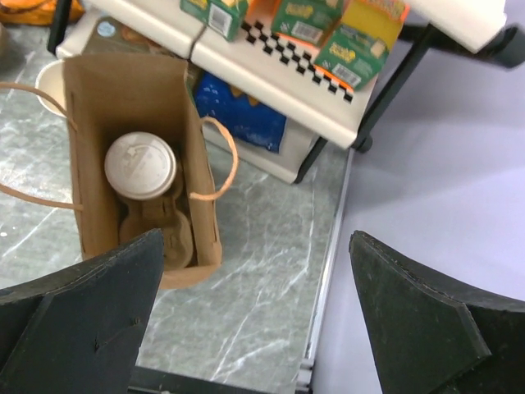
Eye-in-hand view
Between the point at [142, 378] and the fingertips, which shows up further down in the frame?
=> the point at [142, 378]
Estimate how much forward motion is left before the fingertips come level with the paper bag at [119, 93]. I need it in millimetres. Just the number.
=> 238
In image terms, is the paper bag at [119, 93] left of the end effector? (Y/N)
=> Y
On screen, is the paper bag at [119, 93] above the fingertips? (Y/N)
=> Y
